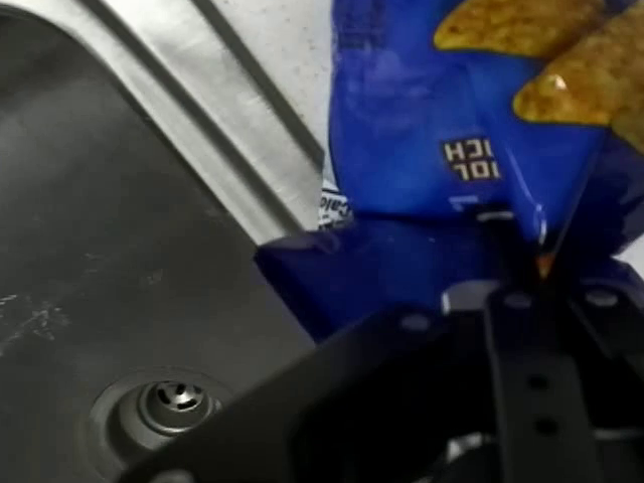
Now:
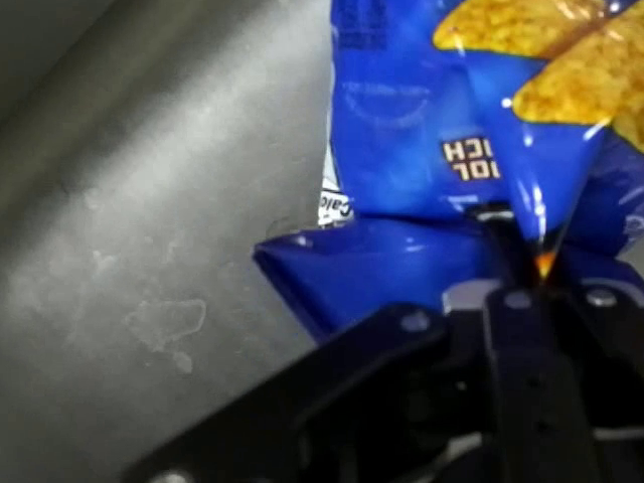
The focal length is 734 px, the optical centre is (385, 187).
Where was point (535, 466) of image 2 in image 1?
on the gripper
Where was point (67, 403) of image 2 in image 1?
out of view
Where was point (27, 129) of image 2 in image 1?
out of view
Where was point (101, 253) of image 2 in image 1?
out of view
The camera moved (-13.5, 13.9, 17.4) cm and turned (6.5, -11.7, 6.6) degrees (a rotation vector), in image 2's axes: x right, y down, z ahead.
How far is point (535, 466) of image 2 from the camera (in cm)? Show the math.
Match in image 1: it moves with the camera, so can't triangulate
Depth ≈ 8.0 cm
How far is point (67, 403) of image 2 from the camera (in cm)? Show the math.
Match in image 1: out of view, so can't triangulate
Depth ≈ 32.6 cm
